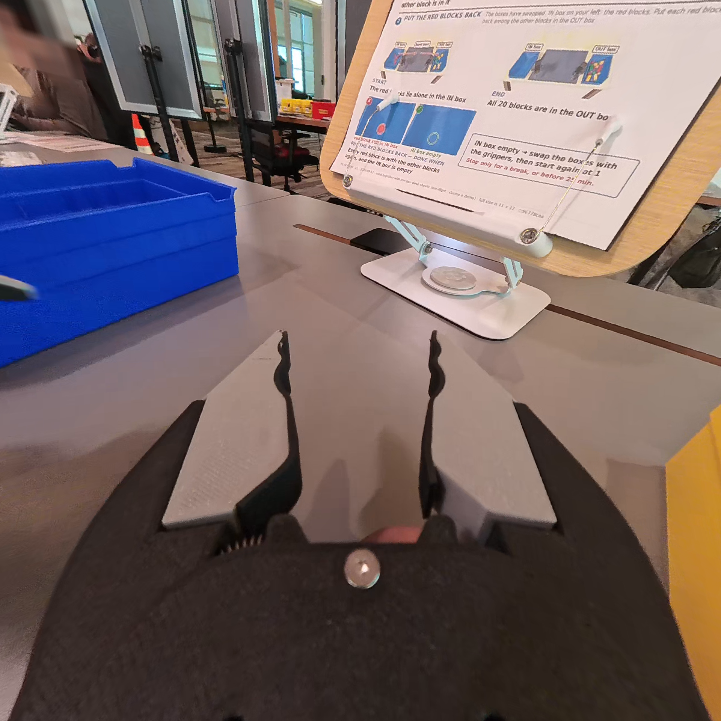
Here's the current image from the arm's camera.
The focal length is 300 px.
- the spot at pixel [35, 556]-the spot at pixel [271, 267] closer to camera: The spot at pixel [35, 556]
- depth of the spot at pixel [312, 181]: 4.045 m
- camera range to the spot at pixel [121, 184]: 0.410 m
